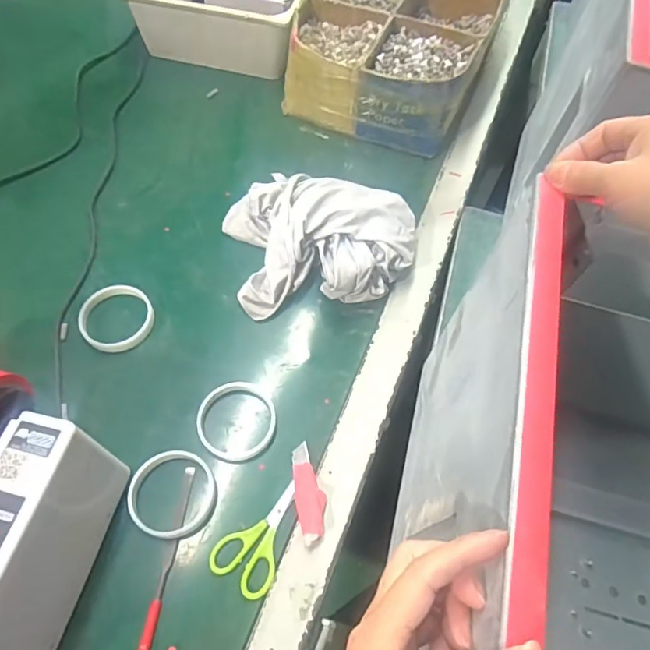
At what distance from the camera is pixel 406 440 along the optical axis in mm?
557

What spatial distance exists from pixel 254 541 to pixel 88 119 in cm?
68.2

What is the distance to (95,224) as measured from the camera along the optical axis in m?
0.68

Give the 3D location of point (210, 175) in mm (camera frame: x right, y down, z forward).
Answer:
(-166, -217, 734)

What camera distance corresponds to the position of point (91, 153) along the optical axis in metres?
0.75

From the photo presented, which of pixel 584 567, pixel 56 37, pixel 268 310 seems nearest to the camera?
pixel 584 567

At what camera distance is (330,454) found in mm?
538

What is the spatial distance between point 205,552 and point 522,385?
0.37 meters

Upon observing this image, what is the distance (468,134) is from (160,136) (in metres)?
0.47

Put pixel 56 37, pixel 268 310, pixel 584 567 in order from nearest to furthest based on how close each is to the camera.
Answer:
pixel 584 567 < pixel 268 310 < pixel 56 37

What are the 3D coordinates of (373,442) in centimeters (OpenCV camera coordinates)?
(5.3, 12.7, 54.5)

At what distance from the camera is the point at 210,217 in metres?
0.69

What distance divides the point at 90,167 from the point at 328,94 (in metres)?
0.36

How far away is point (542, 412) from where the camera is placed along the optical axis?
25.1 centimetres

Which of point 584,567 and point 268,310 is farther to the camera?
point 268,310

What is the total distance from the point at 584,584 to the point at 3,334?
2.294ft

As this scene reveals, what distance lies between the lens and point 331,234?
60.5 cm

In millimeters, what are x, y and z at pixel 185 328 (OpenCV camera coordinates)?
(-171, 4, 618)

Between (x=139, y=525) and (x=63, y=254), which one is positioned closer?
(x=139, y=525)

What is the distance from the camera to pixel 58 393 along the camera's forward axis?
0.56m

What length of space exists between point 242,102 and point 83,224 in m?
0.32

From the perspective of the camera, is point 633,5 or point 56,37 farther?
point 56,37

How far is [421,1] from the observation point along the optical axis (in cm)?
81.7
